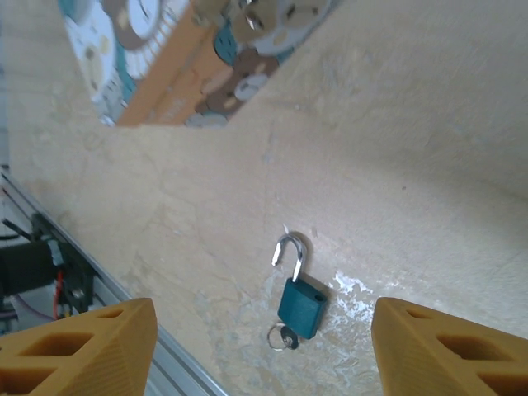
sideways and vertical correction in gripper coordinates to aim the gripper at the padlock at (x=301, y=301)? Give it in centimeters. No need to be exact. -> 2 cm to the right, then 6 cm down.
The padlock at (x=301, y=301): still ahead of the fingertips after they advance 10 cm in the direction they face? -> No.
